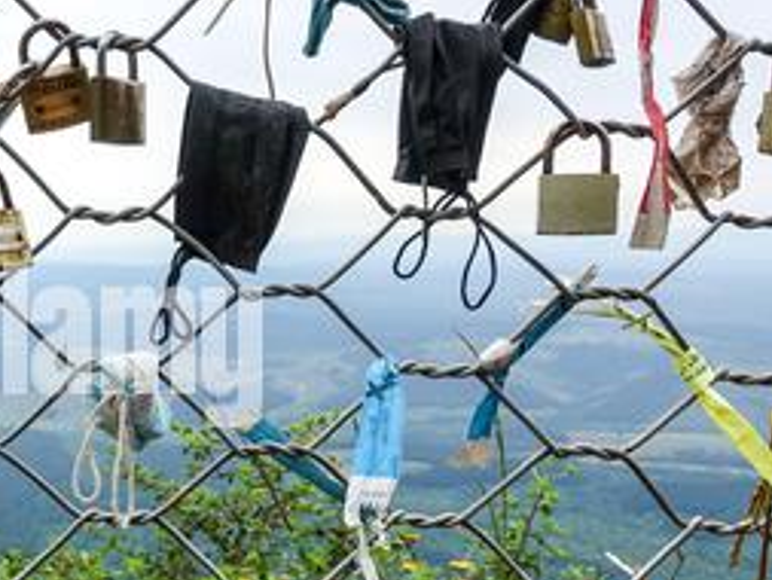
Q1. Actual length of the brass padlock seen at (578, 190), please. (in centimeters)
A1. 5.1 cm

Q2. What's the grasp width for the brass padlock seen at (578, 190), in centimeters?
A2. 3.6 cm

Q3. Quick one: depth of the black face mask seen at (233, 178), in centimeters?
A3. 114.5 cm

